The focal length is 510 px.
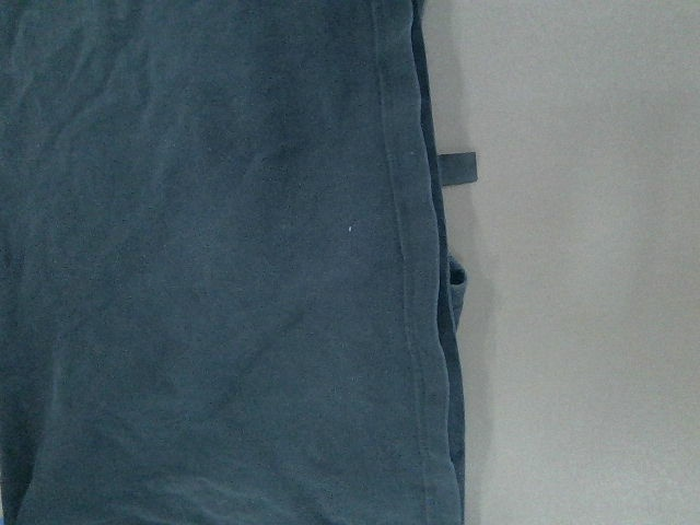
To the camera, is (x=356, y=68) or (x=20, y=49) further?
(x=20, y=49)

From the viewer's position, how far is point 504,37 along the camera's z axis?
0.867 feet

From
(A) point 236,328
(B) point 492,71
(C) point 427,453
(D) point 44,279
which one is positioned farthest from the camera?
(D) point 44,279

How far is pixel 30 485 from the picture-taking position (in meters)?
0.410

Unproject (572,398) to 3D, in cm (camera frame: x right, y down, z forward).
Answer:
(12.5, 7.8, 28.6)

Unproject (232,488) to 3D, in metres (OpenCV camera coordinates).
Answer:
(-0.083, 0.159, 0.352)

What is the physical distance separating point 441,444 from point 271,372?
0.114 m

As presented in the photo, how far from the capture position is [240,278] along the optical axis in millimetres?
322

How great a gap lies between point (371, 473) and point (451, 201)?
17.7 centimetres

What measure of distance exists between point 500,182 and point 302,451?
0.688 ft

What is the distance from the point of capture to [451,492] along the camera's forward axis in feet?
1.007

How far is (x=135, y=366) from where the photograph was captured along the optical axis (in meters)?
0.359

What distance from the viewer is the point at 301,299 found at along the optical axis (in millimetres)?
311

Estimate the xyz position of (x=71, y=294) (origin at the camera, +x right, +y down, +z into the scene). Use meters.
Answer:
(-0.203, 0.025, 0.367)

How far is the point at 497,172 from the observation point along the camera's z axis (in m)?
0.277

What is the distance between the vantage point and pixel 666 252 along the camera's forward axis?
26.1 cm

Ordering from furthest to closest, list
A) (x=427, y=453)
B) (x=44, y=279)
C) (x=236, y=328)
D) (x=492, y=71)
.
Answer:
(x=44, y=279) → (x=236, y=328) → (x=427, y=453) → (x=492, y=71)

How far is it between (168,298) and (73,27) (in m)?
0.186

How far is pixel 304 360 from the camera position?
318 mm

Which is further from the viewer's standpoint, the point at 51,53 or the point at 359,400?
the point at 51,53

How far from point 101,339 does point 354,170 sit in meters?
0.226

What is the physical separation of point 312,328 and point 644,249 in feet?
0.623

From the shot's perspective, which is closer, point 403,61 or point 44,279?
point 403,61
